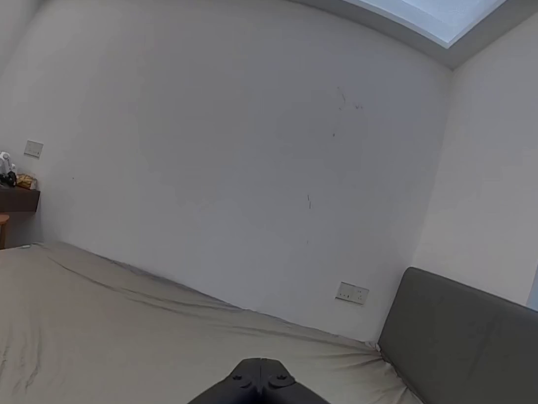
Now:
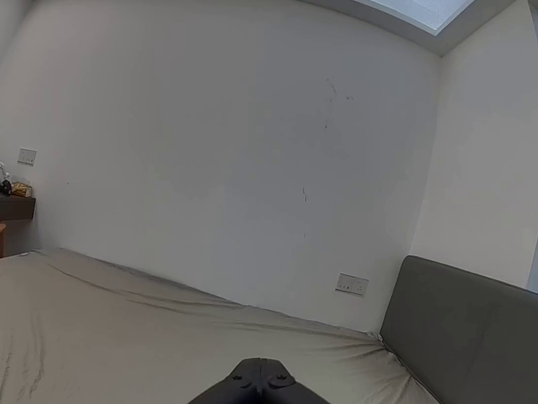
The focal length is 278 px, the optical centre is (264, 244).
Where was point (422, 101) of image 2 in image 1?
[430, 113]
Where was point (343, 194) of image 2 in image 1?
[347, 203]
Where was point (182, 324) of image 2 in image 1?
[180, 325]
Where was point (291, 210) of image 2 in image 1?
[295, 216]
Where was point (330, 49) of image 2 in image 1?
[342, 57]
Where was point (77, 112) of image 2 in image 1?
[86, 107]
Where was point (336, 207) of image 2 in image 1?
[340, 215]
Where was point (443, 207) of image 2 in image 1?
[447, 221]
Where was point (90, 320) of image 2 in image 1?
[89, 316]
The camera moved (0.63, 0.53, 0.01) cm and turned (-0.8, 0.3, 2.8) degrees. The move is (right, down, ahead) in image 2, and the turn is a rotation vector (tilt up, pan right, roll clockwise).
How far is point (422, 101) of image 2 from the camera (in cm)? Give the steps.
In image 1: (430, 113)
Lens distortion: too large to triangulate
Depth ~ 137.5 cm
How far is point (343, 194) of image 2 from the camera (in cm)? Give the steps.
In image 1: (347, 203)
Lens distortion: small
With the camera's turn undone = (347, 203) rotated by (0.8, -0.3, -2.8) degrees = (343, 195)
Shift in y = 195 - 194 = 1 px, too small to triangulate
Depth ~ 142.4 cm
